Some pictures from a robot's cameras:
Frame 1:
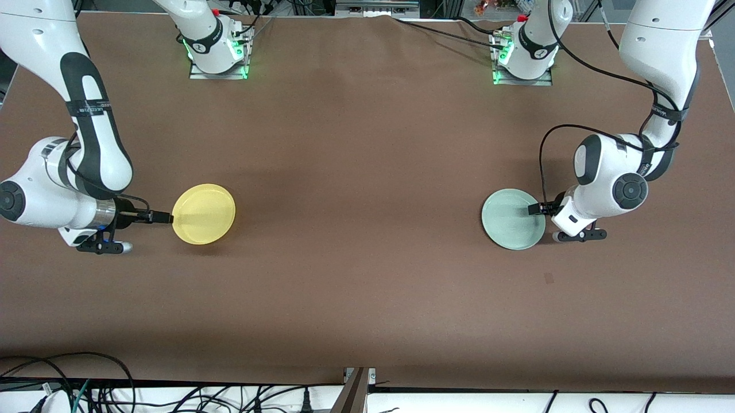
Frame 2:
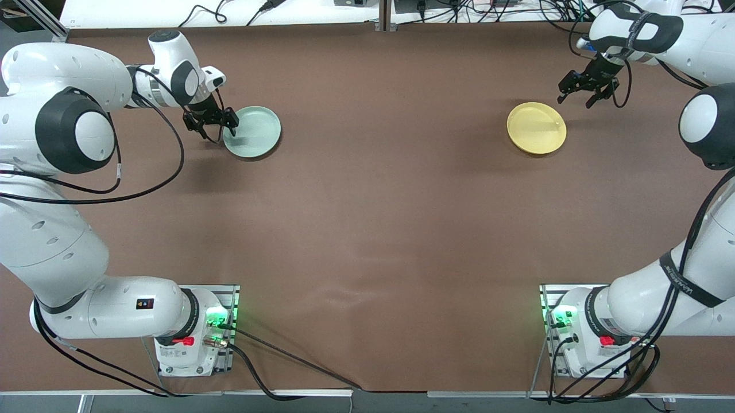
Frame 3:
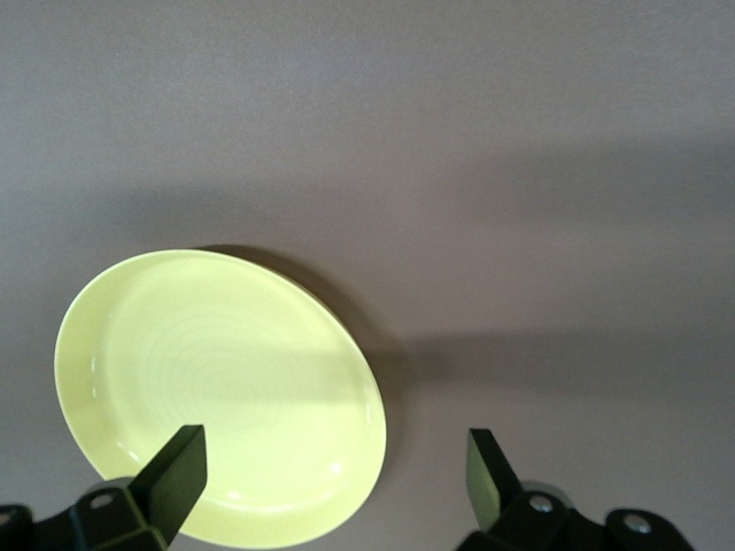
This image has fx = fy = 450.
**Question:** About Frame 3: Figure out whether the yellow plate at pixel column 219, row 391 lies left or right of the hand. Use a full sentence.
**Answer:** Aligning the TCP with the yellow plate at pixel column 219, row 391 requires a shift to the left.

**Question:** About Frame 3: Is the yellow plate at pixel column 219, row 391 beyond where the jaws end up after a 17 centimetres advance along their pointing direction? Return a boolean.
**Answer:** false

